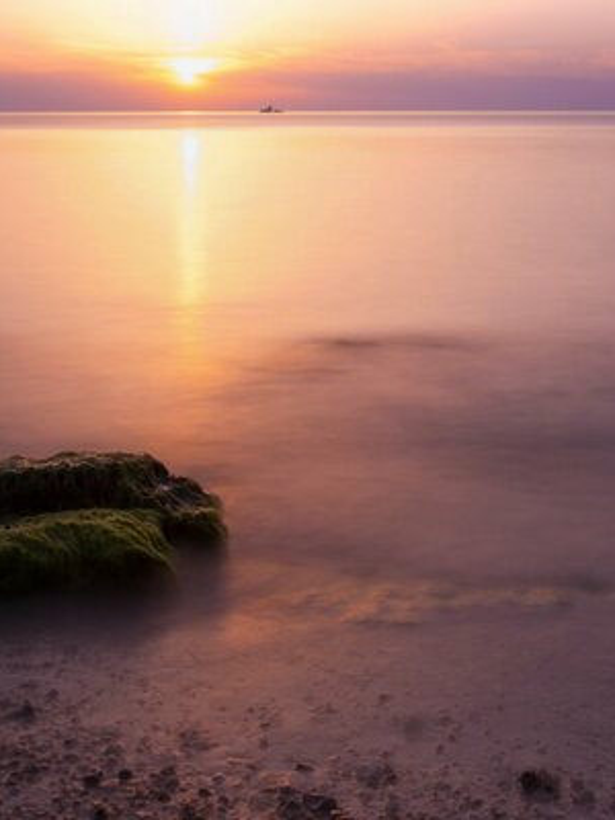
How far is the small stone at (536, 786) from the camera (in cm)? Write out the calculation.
Opposite edges: (518, 784), (560, 784)
True size ~ 17.4 cm
Size in pixels = 560 - 518 = 42 px
Focal length ~ 1190 px
Depth = focal length * true size / size in pixels = 1190 * 17.4 / 42 = 493.0 cm
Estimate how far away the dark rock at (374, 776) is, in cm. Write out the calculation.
Opposite edges: (355, 775), (397, 775)
True size ~ 17.5 cm
Size in pixels = 397 - 355 = 42 px
Depth = focal length * true size / size in pixels = 1190 * 17.5 / 42 = 495.8 cm
